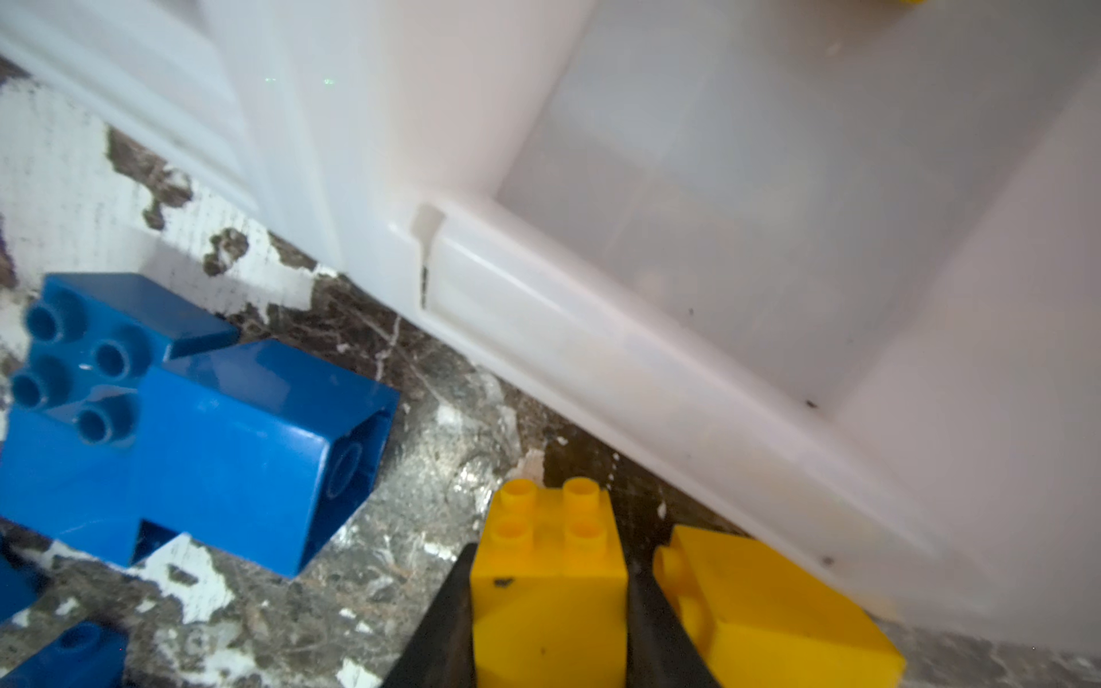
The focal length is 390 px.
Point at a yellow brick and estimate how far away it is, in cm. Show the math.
Location: (548, 574)
Opposite edges: (471, 583), (627, 583)
Apparent size = 627 - 471 = 156 px
True size ~ 3.1 cm
Depth = focal length * true size / apparent size = 390 * 3.1 / 156 = 7.8 cm
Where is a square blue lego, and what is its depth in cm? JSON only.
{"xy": [265, 428], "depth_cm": 7.6}
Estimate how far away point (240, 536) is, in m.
0.080
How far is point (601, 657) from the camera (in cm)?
7.8
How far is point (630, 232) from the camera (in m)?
0.094
